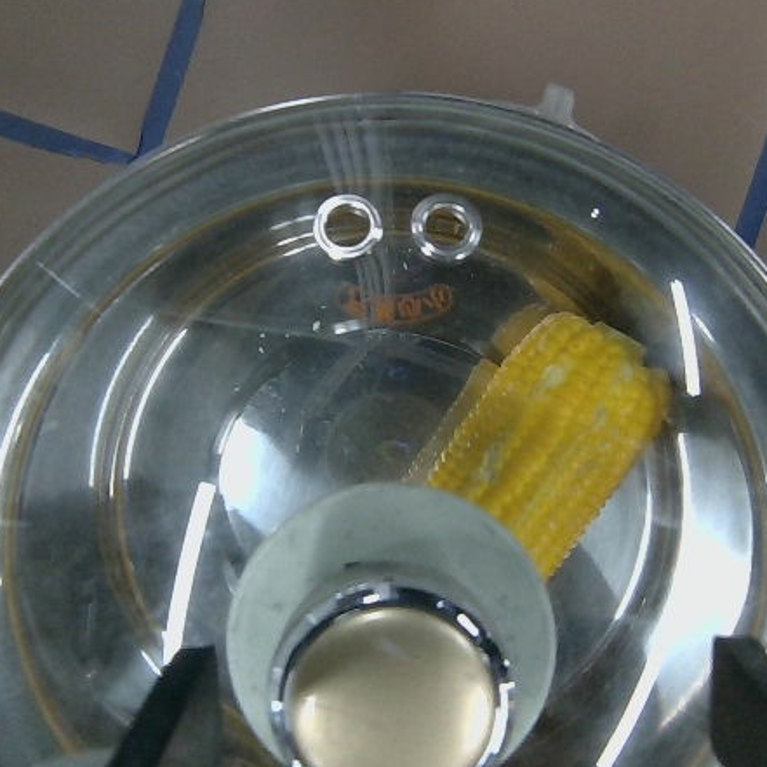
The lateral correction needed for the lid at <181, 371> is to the left.
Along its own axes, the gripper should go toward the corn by 3.7 centimetres to the right and 3.5 centimetres up.
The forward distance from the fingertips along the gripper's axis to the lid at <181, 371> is 10.4 centimetres.
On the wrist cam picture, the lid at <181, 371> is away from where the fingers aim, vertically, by 4.8 centimetres up.
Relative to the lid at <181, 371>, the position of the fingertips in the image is lower.
